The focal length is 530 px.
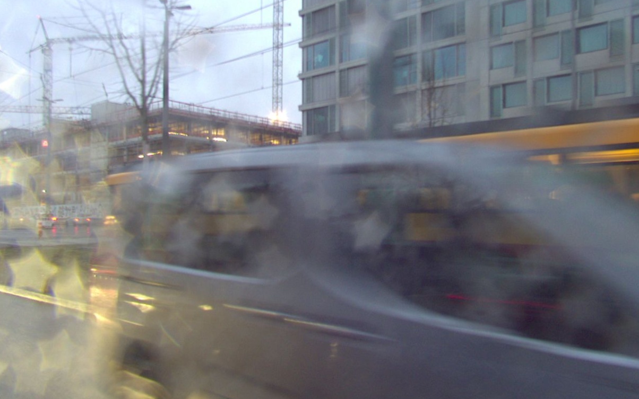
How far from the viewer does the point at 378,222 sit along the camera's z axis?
6.34 ft

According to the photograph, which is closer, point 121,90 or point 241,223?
point 241,223

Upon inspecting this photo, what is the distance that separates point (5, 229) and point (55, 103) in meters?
14.3

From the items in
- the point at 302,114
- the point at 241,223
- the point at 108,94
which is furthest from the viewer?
the point at 302,114

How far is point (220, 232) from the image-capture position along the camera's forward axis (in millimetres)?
2644

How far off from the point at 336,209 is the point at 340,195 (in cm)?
21

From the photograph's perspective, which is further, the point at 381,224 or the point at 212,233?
the point at 212,233

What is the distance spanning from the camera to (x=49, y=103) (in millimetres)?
50811

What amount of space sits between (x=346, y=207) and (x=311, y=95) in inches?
1983

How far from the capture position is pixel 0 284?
9.81 metres

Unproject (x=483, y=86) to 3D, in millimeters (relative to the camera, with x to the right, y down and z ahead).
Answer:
(11674, -7812, 38253)

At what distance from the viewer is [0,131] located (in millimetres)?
16400

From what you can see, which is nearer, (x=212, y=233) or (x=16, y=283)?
(x=212, y=233)

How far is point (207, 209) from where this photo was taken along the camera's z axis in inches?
106

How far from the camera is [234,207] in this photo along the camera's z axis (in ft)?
8.54

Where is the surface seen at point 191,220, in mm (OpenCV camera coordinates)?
(-664, 108, 2714)

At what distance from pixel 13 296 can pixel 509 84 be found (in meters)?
35.2

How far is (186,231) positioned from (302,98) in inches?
1991

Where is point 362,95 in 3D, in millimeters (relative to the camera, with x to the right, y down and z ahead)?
(3824, -9030, 47451)

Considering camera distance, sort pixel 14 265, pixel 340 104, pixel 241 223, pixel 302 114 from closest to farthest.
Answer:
1. pixel 241 223
2. pixel 14 265
3. pixel 340 104
4. pixel 302 114

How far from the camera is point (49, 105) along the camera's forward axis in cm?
5086

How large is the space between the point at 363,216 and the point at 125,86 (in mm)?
8567

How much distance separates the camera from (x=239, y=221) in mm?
2621
